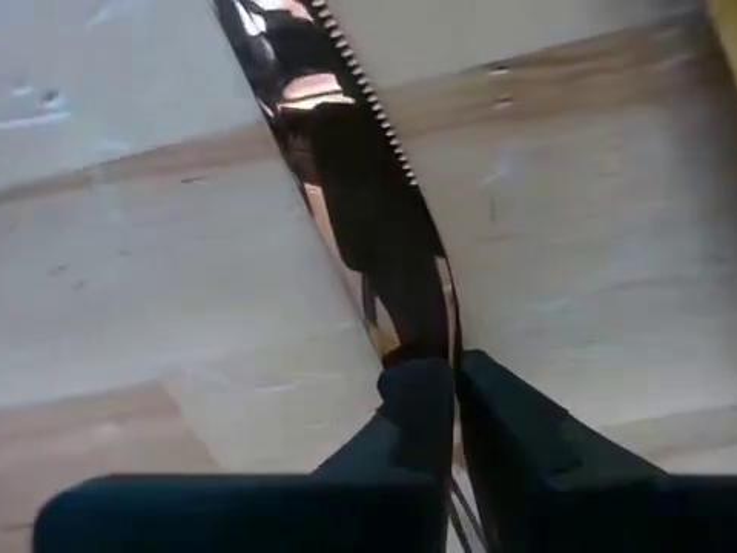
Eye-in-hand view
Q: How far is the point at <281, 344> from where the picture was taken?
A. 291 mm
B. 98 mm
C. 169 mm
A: B
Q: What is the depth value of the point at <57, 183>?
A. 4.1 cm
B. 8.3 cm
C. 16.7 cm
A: B
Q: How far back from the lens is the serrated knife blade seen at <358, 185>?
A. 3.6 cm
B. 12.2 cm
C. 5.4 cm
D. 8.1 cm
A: D
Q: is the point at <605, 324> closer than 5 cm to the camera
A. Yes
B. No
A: B
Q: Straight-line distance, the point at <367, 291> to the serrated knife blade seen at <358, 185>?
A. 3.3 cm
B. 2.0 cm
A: B
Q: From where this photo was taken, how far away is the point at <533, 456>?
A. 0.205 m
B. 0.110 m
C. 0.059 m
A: C
